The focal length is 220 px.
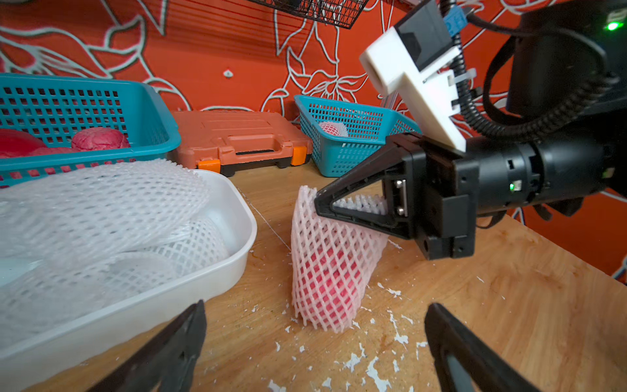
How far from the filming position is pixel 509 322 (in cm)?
29.5

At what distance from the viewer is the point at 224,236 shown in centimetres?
29.7

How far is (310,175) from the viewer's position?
0.48 m

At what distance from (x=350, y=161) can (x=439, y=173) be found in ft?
1.07

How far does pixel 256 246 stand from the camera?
304 millimetres

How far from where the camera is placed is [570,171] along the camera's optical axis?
135 mm

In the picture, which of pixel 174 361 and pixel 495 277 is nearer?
pixel 174 361

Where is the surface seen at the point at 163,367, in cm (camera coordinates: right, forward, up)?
(-5.0, 7.2, -5.5)

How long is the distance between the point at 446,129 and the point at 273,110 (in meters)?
0.54

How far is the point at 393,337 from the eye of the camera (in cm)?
24.7

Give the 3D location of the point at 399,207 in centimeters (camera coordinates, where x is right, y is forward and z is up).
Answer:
(6.2, 16.5, -1.3)

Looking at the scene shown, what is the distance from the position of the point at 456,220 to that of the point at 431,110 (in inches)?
2.61

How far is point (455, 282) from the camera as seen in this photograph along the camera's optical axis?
0.33 metres

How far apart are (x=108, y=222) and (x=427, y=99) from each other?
231mm

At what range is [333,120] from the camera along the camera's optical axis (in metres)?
0.65

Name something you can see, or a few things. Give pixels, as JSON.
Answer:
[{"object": "white foam net", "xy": [331, 268]}]

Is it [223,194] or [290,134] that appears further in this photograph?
[290,134]
